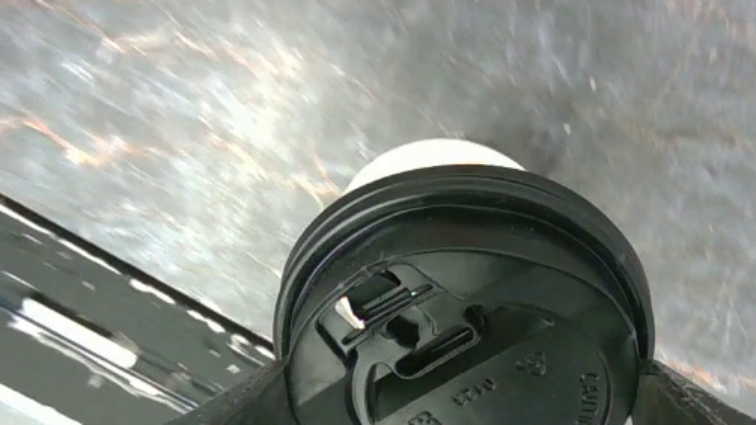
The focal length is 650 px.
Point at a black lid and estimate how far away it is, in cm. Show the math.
Pixel: (463, 317)
Opposite edges: (274, 333), (651, 333)
Size in the image = 651 - 274 = 377 px
Real size ~ 8.1 cm
Depth = focal length * real size / size in the image = 650 * 8.1 / 377 = 14.0 cm
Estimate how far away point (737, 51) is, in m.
0.31
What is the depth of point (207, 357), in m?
0.40
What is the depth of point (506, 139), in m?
0.34
